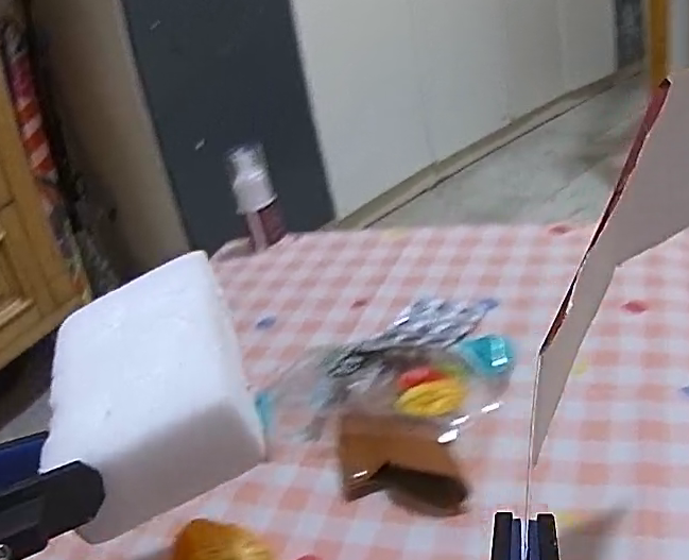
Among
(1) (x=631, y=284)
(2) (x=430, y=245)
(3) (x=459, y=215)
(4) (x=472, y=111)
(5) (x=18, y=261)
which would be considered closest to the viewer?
(1) (x=631, y=284)

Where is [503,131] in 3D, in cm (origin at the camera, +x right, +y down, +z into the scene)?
(47.4, -46.9, 195.9)

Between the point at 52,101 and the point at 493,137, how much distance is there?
125.9 centimetres

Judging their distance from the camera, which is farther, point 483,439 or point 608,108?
point 608,108

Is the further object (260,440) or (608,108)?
(608,108)

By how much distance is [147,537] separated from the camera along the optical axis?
12.68 inches

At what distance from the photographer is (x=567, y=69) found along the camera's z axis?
2143 mm

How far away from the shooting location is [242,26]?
1.256m

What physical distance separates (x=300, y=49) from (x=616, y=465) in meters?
1.268

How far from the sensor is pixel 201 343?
7.77 inches

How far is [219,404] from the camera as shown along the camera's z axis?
176 millimetres

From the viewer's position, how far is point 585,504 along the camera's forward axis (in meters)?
0.267

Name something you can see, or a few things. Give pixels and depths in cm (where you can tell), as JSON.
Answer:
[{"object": "clear plastic wrapper", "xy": [409, 367]}, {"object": "brown cardboard scrap", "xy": [403, 468], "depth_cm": 31.9}, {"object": "torn red snack wrapper", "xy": [642, 207]}, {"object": "foam block", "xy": [149, 388], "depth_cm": 18.7}]

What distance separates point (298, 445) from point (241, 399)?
17.8 centimetres

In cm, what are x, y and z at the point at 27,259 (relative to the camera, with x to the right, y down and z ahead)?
(-65.0, -6.1, 121.8)

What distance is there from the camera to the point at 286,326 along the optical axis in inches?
18.64

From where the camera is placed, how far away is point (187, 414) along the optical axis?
17.4 cm

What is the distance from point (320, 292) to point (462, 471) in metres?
0.247
